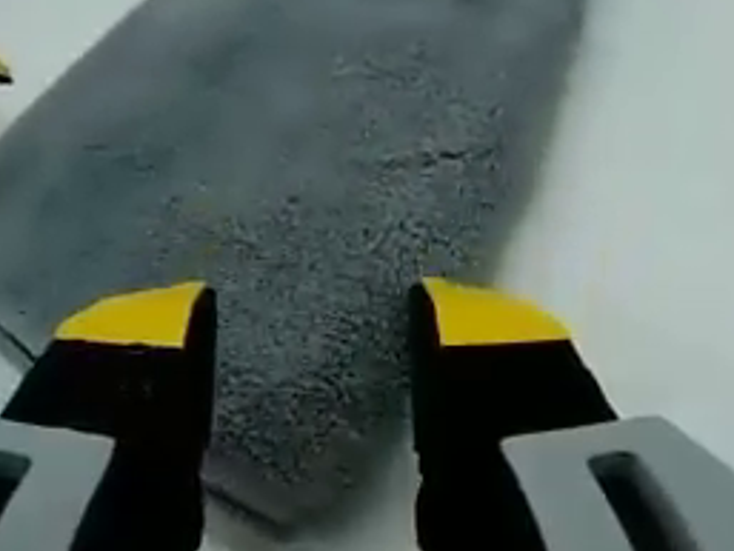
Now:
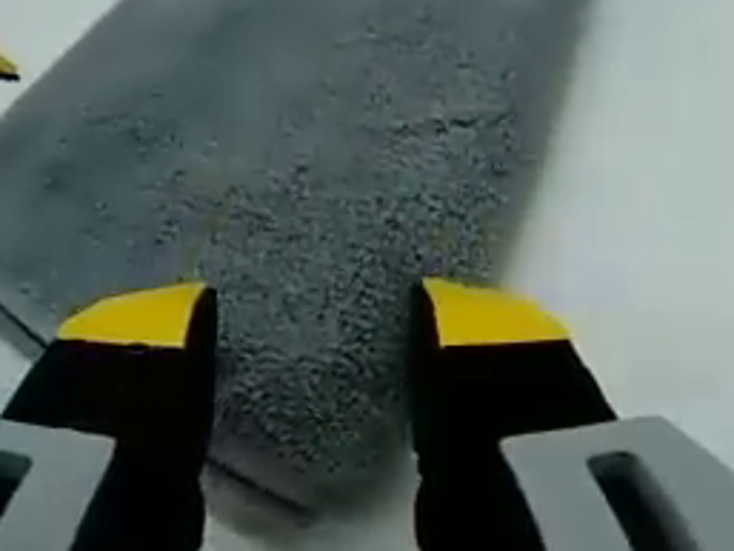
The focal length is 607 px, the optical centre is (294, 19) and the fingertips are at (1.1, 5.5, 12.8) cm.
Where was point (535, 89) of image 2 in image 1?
[524, 123]
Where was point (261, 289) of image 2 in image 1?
[249, 314]
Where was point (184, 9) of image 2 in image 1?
[183, 31]
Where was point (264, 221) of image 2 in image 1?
[255, 250]
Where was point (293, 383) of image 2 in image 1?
[273, 408]
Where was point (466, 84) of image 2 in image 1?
[457, 119]
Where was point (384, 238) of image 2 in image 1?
[368, 267]
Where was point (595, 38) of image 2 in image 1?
[588, 67]
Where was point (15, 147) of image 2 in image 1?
[12, 172]
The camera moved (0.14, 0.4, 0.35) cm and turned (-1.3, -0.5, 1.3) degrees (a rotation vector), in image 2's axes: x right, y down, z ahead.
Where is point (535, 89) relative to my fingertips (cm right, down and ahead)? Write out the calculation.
Match in image 1: (524, 123)
Lens distortion: too large to triangulate
Estimated depth ≈ 16.4 cm
Right of the camera ≈ 6.9 cm
Down from the camera ≈ 2.0 cm
Offset = (right, down, depth) − fingertips = (6.9, 2.0, 16.4) − (1.1, 5.5, 12.8) = (5.8, -3.5, 3.6) cm
Would the fingertips close on that exact spot? no
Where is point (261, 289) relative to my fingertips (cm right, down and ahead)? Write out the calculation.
Match in image 1: (249, 314)
Lens distortion: too large to triangulate
Estimated depth ≈ 13.7 cm
Right of the camera ≈ -0.8 cm
Down from the camera ≈ 6.6 cm
Offset = (right, down, depth) − fingertips = (-0.8, 6.6, 13.7) − (1.1, 5.5, 12.8) = (-1.9, 1.1, 0.9) cm
Would the fingertips close on that exact spot? maybe
